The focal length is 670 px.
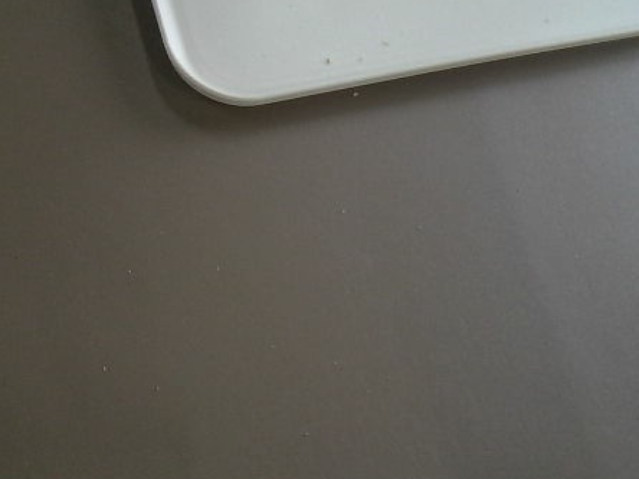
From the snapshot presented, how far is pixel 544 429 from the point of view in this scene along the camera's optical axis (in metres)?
0.295

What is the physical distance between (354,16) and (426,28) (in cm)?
3.7

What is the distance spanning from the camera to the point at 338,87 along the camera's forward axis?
0.311 meters

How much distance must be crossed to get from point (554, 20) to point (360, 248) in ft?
0.564

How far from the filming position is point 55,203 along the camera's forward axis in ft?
0.900

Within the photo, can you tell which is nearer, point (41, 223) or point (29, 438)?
point (29, 438)

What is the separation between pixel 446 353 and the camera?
29.5 centimetres

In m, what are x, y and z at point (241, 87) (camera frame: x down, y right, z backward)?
(-0.069, -0.036, -0.306)

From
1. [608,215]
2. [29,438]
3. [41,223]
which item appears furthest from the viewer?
[608,215]

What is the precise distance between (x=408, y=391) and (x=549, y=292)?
3.38 inches

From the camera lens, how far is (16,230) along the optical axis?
0.880 ft

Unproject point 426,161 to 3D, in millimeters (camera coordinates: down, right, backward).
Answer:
(-37, 51, -319)

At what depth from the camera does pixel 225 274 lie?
0.282 m

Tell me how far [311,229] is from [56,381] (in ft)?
0.396

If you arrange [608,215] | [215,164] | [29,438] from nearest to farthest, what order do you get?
[29,438]
[215,164]
[608,215]

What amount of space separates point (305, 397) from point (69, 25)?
193mm

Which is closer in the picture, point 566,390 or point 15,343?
point 15,343

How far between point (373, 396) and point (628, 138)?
0.195m

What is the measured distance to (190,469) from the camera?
10.14 inches

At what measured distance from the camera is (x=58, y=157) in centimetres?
28.0

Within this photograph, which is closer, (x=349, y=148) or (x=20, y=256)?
(x=20, y=256)

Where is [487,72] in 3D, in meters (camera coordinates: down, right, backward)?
(-0.085, 0.085, -0.342)

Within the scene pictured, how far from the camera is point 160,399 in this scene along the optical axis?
262mm
